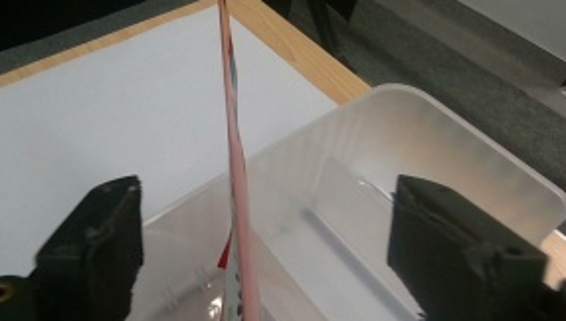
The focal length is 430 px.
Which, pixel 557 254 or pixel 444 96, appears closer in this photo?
pixel 557 254

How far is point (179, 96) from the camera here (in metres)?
0.389

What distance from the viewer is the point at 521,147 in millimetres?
1336

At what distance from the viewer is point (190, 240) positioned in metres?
0.242

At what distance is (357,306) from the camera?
29.0cm

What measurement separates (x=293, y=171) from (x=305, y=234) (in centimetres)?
6.2

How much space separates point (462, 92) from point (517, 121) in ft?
0.595

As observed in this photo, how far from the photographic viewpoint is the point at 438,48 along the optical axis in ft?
5.155

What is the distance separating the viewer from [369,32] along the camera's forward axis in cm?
158.6

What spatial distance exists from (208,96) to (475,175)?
228 millimetres

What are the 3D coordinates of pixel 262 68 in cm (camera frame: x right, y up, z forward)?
(-2.2, 9.0, 42.7)

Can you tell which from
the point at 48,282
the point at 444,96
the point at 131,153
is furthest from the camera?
the point at 444,96

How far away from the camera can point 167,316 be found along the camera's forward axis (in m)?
0.265

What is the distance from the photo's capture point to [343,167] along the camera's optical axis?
0.283m

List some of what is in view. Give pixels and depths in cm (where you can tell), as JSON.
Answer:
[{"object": "container", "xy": [416, 143], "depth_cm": 30.6}, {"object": "packet", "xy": [236, 191]}]

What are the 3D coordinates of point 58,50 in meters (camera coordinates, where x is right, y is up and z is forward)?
(-0.682, 0.335, 1.248)

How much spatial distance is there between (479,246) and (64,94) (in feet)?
1.264

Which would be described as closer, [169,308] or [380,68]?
[169,308]
